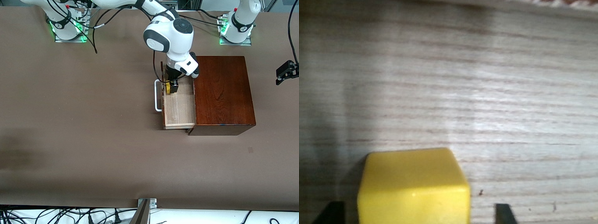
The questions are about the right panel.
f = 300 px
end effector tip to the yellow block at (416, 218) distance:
3.3 cm.
